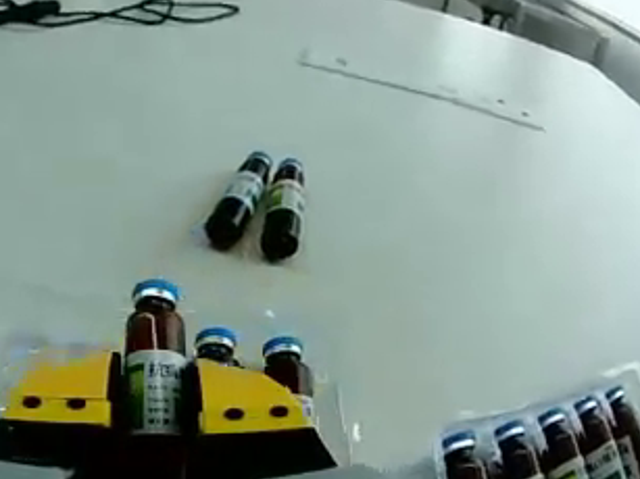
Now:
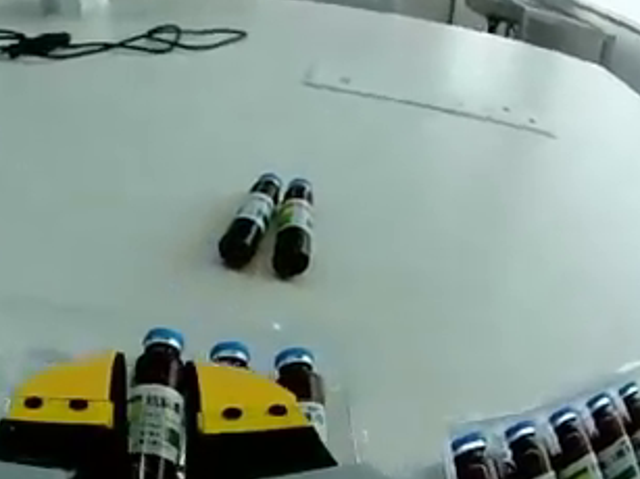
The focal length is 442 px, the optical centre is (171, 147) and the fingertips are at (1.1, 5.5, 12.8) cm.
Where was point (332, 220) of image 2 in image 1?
[321, 203]
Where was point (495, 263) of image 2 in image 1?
[486, 256]
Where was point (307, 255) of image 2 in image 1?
[296, 237]
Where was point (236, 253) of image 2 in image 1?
[223, 233]
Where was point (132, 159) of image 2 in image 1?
[119, 132]
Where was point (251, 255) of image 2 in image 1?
[238, 236]
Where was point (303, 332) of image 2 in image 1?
[293, 320]
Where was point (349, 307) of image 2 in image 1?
[338, 293]
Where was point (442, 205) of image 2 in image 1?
[435, 193]
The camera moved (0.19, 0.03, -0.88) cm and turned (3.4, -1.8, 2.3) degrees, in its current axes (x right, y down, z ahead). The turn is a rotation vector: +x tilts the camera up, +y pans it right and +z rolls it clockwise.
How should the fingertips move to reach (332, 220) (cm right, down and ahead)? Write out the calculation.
Match in image 1: (321, 203)
Lens distortion: too large to triangulate
Estimated depth ≈ 24.6 cm
Right of the camera ≈ 9.5 cm
Down from the camera ≈ 4.3 cm
Offset = (right, down, depth) - fingertips = (9.5, 4.3, 24.6) - (1.1, 5.5, 12.8) = (8.4, -1.2, 11.8) cm
Between the fingers? no
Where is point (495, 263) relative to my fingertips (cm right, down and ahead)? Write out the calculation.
Match in image 1: (486, 256)
Lens distortion: too large to triangulate
Estimated depth ≈ 20.0 cm
Right of the camera ≈ 18.8 cm
Down from the camera ≈ 6.8 cm
Offset = (right, down, depth) - fingertips = (18.8, 6.8, 20.0) - (1.1, 5.5, 12.8) = (17.7, 1.3, 7.2) cm
Between the fingers? no
